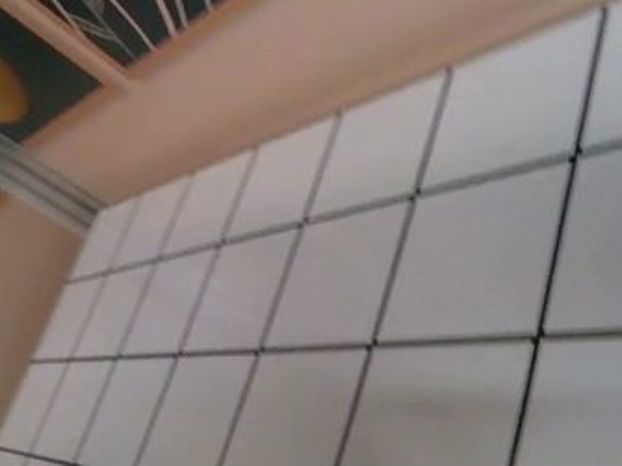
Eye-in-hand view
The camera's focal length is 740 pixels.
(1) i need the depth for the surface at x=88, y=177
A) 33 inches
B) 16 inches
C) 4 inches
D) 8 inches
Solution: A
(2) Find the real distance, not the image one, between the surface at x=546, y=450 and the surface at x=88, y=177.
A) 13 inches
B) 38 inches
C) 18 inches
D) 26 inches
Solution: D
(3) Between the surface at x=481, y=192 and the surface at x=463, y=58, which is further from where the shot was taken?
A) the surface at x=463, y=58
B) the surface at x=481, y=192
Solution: A
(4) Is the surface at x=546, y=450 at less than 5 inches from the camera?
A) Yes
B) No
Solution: B
